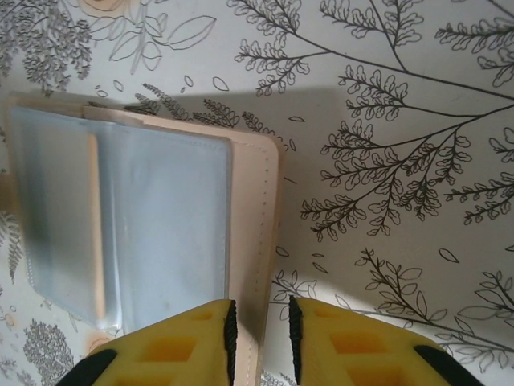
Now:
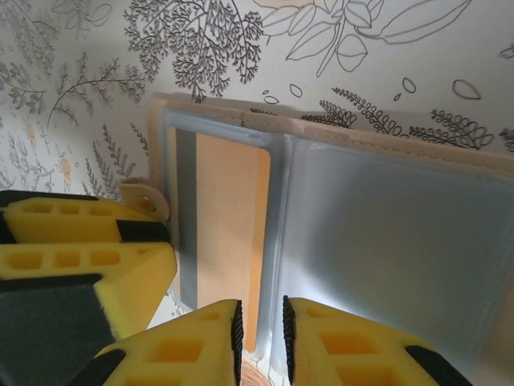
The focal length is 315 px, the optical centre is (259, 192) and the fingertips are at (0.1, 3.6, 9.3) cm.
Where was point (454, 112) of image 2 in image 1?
[216, 101]
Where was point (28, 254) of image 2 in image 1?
out of view
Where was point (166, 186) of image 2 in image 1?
[18, 181]
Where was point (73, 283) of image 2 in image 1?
out of view
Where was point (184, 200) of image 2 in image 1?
[35, 191]
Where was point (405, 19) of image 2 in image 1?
[181, 32]
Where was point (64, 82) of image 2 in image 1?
out of view
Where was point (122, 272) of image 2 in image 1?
out of view
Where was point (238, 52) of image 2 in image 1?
[75, 53]
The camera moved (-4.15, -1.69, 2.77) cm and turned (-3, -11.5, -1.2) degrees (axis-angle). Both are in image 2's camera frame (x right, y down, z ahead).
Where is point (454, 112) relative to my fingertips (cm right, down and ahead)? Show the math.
Match in image 1: (216, 101)
Lens distortion: small
With the camera's turn undone = (216, 101) rotated by (3, 11.5, 1.2) degrees = (281, 83)
Disparity in x = 281 - 454 = -173 px
Pixels from centre = 281 - 259 = 22 px
Depth = (focal length · move right - pixels from centre · move ahead) / disparity = (315 · (-4.15) - 22 · 2.77) / (-173) = (-1307.25 - 60.94) / (-173) = -1368.19 / (-173) = 7.9 cm
Right of the camera = (x - centre x) · depth / focal length = (454 - 259) · 7.9 / 315 = 4.9 cm
Down from the camera = (y - centre y) · depth / focal length = (112 - 192) · 7.9 / 315 = -2.0 cm
From the fingertips = (right, down, depth) - fingertips = (4.9, -2.0, 7.9) - (0.1, 3.6, 9.3) = (4.8, -5.6, -1.4) cm
Would closing now pinch that exact spot? no
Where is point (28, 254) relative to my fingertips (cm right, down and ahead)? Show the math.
Match in image 1: out of view, so can't triangulate
Depth ≈ 10.1 cm
Right of the camera = (x - centre x) · depth / focal length = (28 - 259) · 10.1 / 315 = -7.4 cm
Down from the camera = (y - centre y) · depth / focal length = (254 - 192) · 10.1 / 315 = 2.0 cm
From the fingertips = (right, down, depth) - fingertips = (-7.4, 2.0, 10.1) - (0.1, 3.6, 9.3) = (-7.5, -1.6, 0.8) cm
Would closing now pinch that exact spot? no
